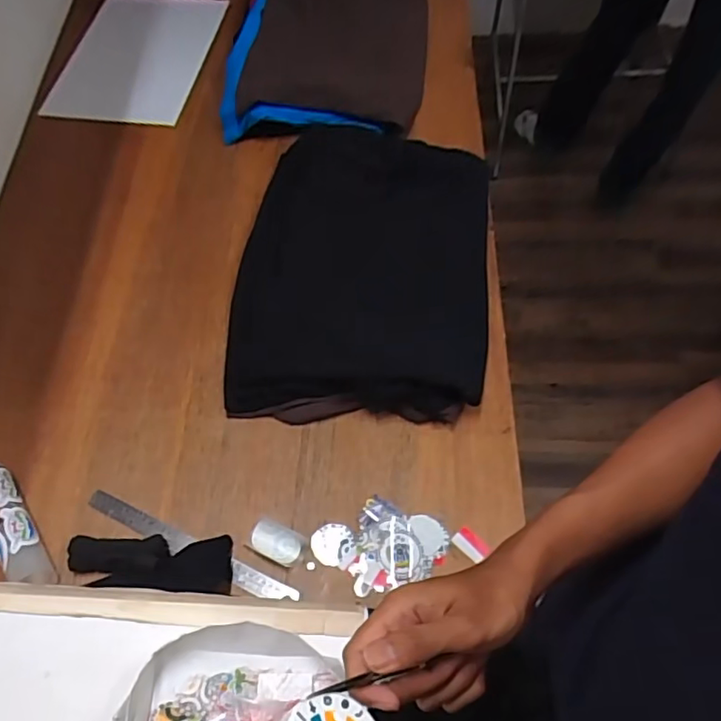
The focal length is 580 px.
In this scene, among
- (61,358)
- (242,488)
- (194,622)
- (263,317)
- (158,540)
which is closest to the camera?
(194,622)

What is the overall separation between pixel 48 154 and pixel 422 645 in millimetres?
1157

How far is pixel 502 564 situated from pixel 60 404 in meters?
0.728

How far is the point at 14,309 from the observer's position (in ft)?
3.205

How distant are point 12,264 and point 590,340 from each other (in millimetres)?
1567

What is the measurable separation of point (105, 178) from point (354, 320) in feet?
1.728

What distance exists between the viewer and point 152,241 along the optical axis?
3.418ft

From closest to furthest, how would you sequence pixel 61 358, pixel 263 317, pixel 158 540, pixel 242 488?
pixel 158 540
pixel 242 488
pixel 61 358
pixel 263 317

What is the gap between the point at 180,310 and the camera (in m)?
0.958

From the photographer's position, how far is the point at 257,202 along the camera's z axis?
1.094 meters

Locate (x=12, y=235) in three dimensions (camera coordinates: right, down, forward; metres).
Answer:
(-0.627, -0.218, 1.057)

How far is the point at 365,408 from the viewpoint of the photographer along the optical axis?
0.844 m

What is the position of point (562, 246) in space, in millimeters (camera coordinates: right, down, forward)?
(644, -346, 2070)

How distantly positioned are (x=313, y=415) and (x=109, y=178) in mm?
635

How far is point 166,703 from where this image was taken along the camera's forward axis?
467mm

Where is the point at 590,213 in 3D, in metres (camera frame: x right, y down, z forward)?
(0.805, -0.495, 2.301)

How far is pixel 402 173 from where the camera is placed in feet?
3.547

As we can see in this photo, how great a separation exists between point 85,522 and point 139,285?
42.6 centimetres

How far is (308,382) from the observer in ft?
2.668

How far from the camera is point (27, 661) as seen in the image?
1.618 ft

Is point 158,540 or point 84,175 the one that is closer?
point 158,540

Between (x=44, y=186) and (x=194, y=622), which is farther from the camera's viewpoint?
(x=44, y=186)
